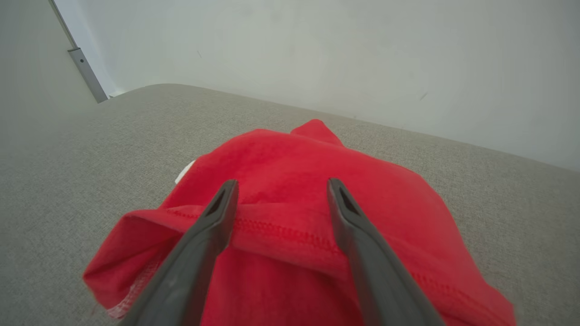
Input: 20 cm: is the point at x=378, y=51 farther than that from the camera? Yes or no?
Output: yes
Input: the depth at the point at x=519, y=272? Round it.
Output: 14 cm
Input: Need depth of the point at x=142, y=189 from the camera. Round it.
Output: 22 cm
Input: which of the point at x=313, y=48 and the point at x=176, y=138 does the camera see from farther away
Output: the point at x=313, y=48
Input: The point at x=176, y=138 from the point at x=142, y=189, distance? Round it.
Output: 9 cm
